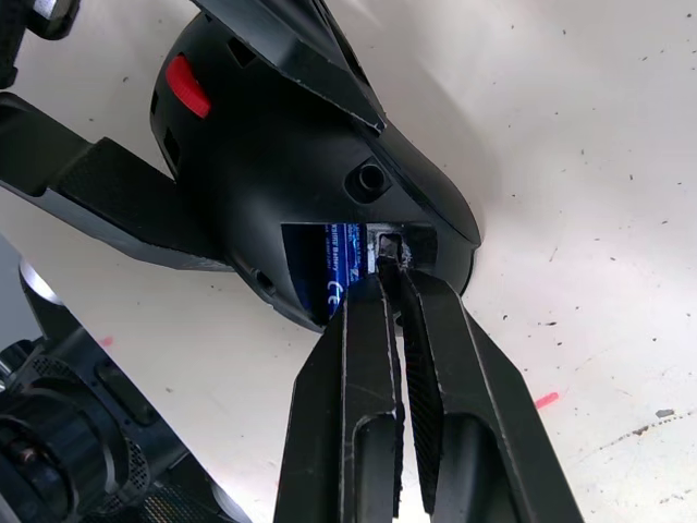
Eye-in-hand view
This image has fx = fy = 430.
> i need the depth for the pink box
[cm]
Not visible.
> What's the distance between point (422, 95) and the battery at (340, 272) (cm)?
5.3
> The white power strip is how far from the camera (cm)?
White power strip not visible.
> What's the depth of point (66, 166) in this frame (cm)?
10.6
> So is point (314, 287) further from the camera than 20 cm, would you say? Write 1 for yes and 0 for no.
0
